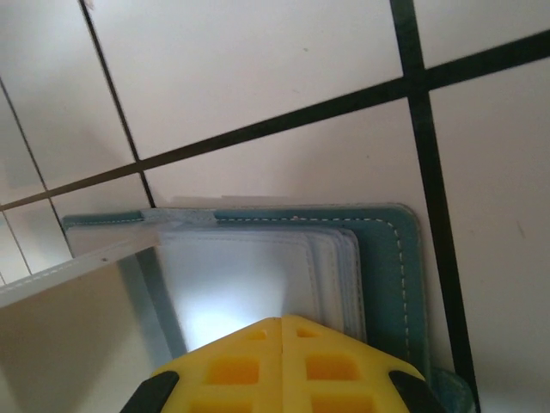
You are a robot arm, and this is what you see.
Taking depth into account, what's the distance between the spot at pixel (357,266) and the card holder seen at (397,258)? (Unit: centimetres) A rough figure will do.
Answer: 1 cm
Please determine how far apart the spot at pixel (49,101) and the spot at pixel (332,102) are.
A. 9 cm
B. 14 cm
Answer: B.
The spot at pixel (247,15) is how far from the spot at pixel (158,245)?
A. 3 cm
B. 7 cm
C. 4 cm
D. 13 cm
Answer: B.
